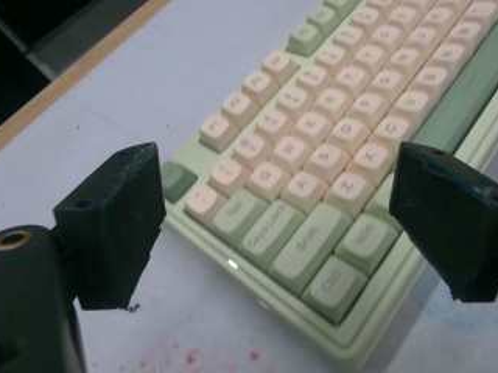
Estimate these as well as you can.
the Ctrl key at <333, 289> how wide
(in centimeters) About 1.7 centimeters across.
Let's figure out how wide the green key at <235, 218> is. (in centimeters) Roughly 1.7 centimeters.
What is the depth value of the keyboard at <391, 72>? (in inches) Approximately 7.1 inches.
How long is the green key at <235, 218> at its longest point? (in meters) around 0.026 meters
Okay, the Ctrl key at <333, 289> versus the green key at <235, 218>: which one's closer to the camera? The Ctrl key, I think.
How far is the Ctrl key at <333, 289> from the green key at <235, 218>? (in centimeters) Looks like 5.6 centimeters.
